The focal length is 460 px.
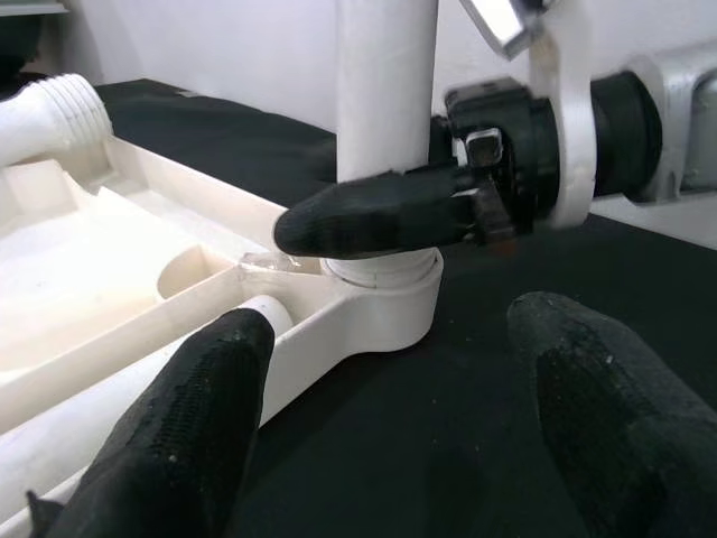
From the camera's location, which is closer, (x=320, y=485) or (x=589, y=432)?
(x=589, y=432)

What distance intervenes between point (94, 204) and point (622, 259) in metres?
0.386

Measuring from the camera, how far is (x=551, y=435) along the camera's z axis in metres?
0.077

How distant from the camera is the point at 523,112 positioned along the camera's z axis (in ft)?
0.508

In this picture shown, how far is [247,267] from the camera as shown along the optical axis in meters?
0.235

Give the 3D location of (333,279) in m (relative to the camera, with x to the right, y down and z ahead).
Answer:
(-0.013, 0.005, 0.219)

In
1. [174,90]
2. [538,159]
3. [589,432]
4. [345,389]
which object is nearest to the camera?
[589,432]

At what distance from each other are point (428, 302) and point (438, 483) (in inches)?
3.28

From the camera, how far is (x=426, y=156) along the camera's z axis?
0.185 metres

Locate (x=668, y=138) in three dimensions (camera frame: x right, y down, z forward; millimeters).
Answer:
(104, -44, 154)

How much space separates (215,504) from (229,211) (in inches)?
11.15

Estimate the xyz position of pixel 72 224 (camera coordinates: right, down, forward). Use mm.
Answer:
(-213, -33, 336)

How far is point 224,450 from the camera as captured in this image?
68 millimetres

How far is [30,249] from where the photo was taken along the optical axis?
12.08 inches

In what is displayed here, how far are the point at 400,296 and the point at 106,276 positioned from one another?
7.25 inches

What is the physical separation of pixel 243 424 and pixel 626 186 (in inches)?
6.27

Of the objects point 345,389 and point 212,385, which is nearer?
point 212,385

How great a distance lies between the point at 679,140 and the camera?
0.506ft

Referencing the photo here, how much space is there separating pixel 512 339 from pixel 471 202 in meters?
0.071

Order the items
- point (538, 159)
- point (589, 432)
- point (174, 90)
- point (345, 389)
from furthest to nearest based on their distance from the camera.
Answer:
point (174, 90)
point (345, 389)
point (538, 159)
point (589, 432)

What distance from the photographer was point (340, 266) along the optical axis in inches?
8.51

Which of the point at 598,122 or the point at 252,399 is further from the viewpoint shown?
the point at 598,122

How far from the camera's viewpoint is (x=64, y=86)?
13.30 inches
